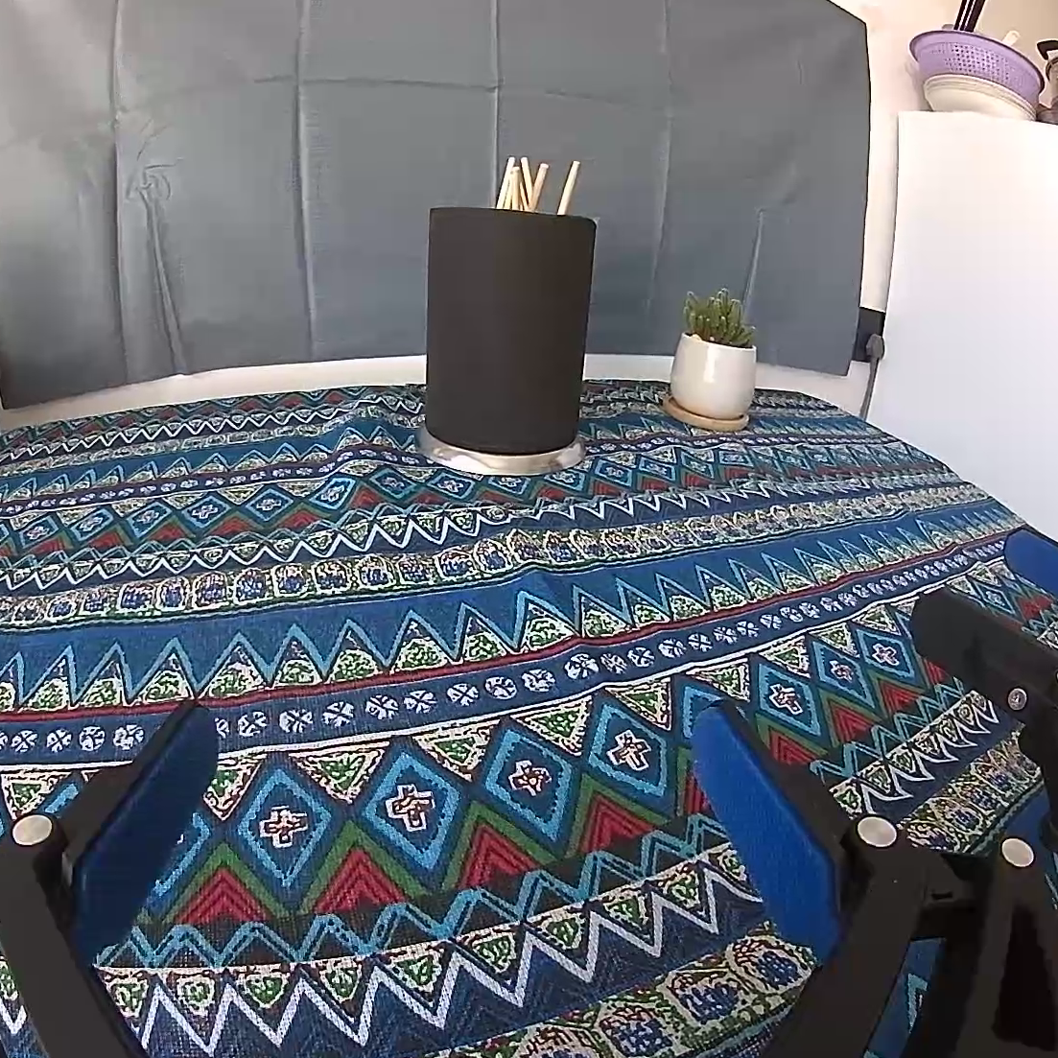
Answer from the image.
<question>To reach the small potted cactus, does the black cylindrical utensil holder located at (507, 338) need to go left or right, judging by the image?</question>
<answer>Right</answer>
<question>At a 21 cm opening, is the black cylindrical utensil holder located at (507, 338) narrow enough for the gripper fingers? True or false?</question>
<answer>True</answer>
